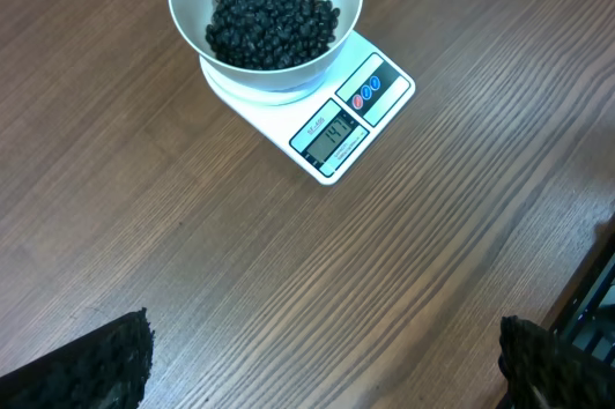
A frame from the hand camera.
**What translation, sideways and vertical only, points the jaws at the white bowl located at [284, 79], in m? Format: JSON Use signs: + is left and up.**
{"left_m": 0.042, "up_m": 0.025}

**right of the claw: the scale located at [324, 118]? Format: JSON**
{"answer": false}

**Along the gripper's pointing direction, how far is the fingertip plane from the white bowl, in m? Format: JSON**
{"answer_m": 0.265}

